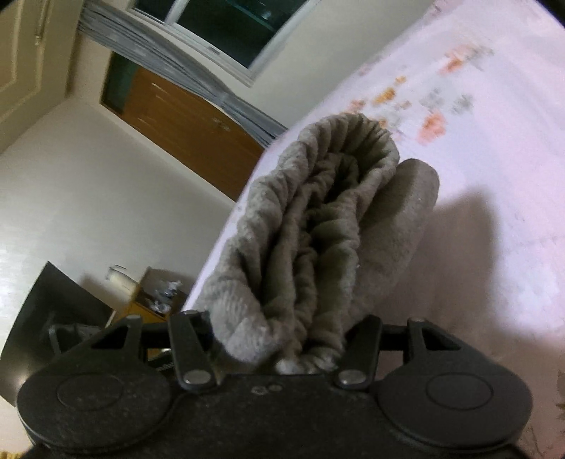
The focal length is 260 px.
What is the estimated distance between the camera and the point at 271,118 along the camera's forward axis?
197.4cm

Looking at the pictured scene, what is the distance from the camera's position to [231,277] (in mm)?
81

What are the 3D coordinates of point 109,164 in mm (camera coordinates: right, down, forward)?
(-1716, -777, 2196)

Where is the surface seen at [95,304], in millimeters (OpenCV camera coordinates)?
(-1425, 495, 1646)

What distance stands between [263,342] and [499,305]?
6.76 inches

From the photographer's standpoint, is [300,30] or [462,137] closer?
[462,137]

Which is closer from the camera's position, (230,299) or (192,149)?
(230,299)

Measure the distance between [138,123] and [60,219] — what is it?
129.8 centimetres

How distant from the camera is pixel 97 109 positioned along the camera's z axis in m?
2.25

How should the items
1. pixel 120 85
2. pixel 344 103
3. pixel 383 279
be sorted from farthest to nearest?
pixel 120 85, pixel 344 103, pixel 383 279

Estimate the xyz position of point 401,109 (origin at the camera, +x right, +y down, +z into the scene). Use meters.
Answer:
(0.226, -0.241, 0.403)

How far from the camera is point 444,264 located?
0.20 meters

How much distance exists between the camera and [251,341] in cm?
7.2

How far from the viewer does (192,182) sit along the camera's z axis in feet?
8.96

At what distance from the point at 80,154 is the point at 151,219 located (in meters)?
1.09

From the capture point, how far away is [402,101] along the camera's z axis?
416mm

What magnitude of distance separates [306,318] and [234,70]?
220.0 centimetres

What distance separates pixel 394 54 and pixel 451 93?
49.0cm

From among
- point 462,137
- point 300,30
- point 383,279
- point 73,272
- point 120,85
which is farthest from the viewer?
point 120,85

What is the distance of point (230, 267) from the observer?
8.4 centimetres

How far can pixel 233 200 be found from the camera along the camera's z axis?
2887 mm

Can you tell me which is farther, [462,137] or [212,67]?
[212,67]

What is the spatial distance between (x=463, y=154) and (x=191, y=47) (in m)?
2.23
